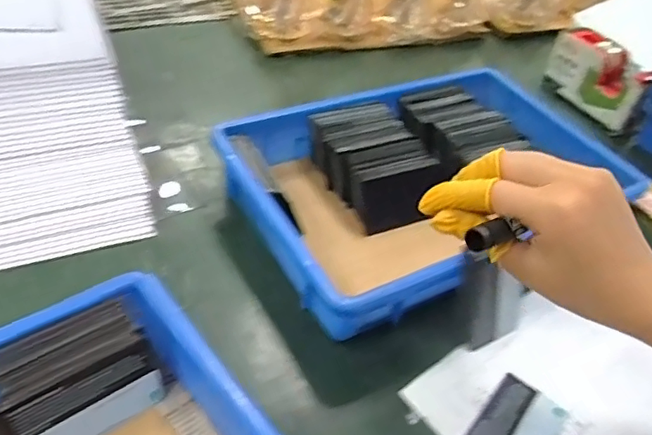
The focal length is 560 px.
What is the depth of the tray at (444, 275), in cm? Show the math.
Opposite edges: (303, 306), (610, 149)
Actual span ≈ 33.9 cm
Apparent span = √((610 - 303)² + (306 - 149)²) = 345 px
Distance = focal length · actual span / apparent span = 560 · 33.9 / 345 = 55.0 cm
